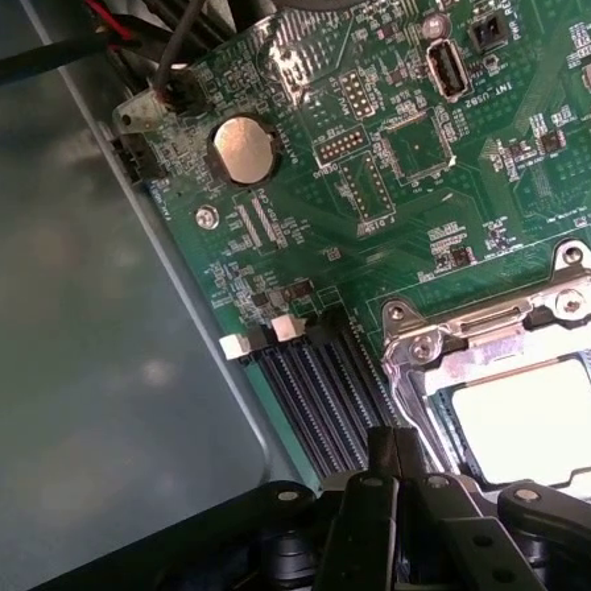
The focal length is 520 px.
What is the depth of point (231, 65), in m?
0.15
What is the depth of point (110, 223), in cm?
15.9
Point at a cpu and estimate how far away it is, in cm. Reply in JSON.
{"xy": [533, 417], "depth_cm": 16.2}
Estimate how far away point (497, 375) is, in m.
0.16
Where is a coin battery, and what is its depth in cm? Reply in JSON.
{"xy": [246, 149], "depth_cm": 15.8}
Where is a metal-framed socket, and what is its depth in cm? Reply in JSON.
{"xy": [397, 346], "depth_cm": 17.0}
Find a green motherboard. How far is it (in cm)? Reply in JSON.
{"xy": [368, 158], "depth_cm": 15.5}
